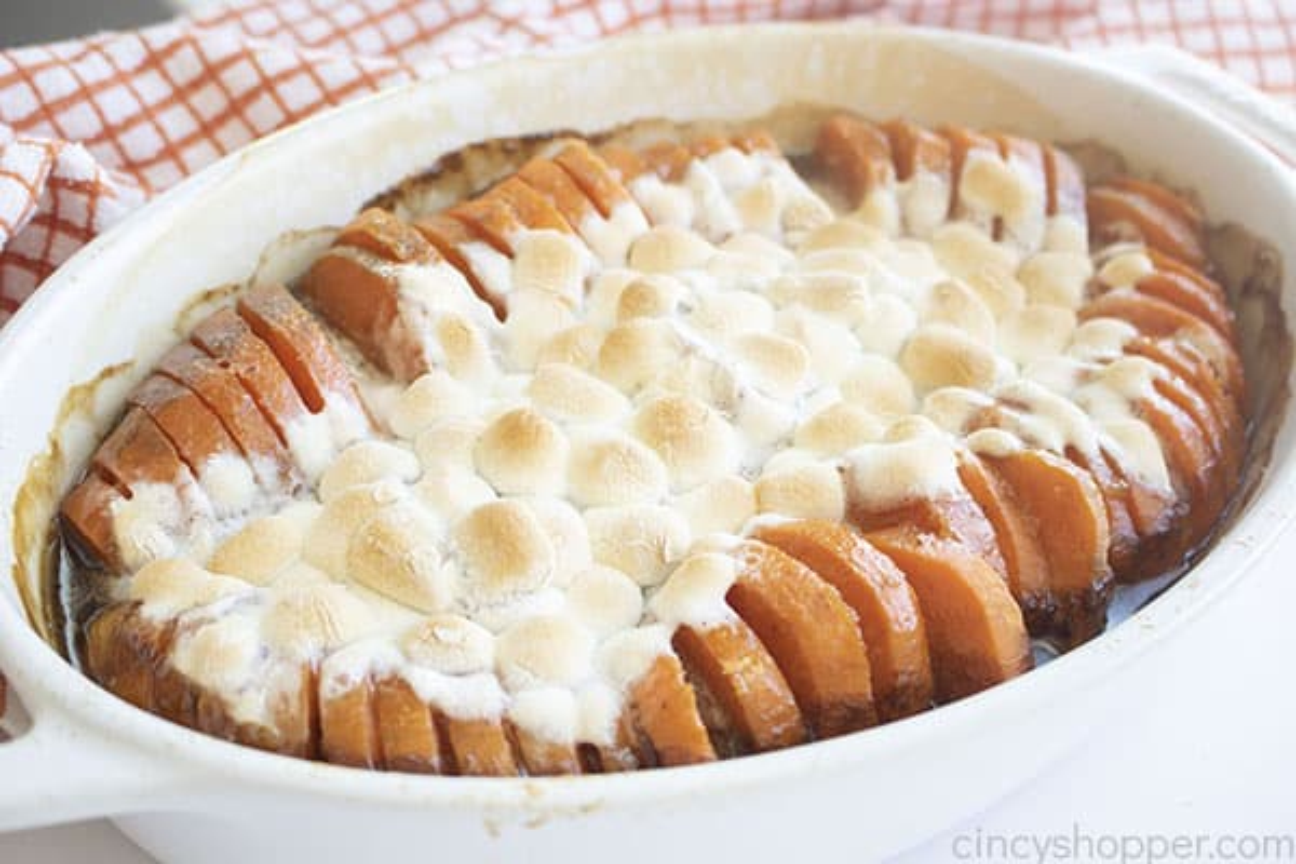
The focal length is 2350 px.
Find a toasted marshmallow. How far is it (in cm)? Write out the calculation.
Position in the image: (402, 558)
Edges: (363, 523), (452, 603)
Size in pixels = sqrt((452 - 363)**2 + (603 - 523)**2) = 120 px
Actual size ~ 2.4 cm
Depth = focal length * actual size / size in pixels = 2350 * 2.4 / 120 = 47.0 cm
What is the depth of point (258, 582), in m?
0.475
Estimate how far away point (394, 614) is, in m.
0.462
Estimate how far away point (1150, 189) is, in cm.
60.4
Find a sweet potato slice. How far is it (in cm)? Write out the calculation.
Position in the image: (869, 608)
Edges: (811, 521), (929, 705)
Size in pixels = sqrt((929 - 811)**2 + (705 - 521)**2) = 219 px
Actual size ~ 4.3 cm
Depth = focal length * actual size / size in pixels = 2350 * 4.3 / 219 = 46.1 cm
